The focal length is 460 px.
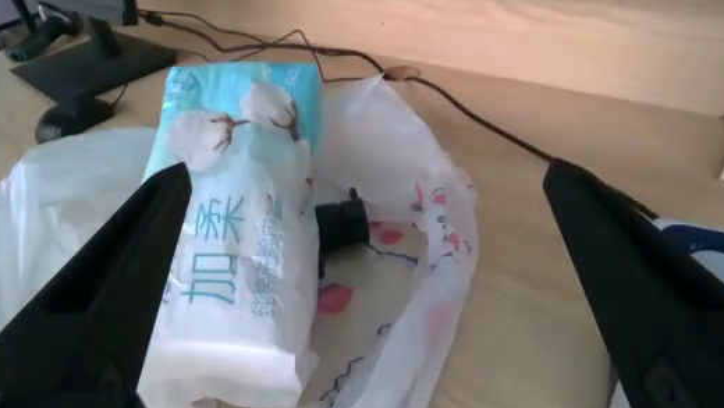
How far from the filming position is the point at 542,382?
0.732 feet

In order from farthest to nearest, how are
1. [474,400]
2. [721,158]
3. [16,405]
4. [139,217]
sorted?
1. [721,158]
2. [474,400]
3. [139,217]
4. [16,405]

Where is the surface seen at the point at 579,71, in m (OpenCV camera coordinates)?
(0.202, -0.123, 0.431)

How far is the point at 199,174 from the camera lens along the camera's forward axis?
0.201 m

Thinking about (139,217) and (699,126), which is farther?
(699,126)

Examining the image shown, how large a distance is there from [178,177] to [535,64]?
42.3 centimetres

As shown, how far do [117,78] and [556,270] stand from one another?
0.555 meters

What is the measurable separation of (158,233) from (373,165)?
0.728 feet

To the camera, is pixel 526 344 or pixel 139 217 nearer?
pixel 139 217

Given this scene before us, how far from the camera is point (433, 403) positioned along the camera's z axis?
228mm

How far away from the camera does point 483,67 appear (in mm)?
486

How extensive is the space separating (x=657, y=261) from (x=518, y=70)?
0.416m

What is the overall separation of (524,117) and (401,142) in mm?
172

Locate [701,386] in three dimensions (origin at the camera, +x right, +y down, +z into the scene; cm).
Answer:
(5.3, 2.9, 7.4)

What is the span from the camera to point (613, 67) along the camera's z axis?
1.354 feet

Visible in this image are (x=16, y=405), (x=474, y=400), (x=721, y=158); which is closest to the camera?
(x=16, y=405)

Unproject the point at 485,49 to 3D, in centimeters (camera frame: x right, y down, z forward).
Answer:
(12.6, -15.9, 47.2)

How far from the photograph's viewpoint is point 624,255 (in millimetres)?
93

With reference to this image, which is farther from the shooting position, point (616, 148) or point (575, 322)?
point (616, 148)

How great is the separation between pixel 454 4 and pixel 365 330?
1.171 feet

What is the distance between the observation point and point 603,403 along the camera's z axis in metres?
0.216

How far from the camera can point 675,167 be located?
1.121 feet

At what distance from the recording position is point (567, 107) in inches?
16.47
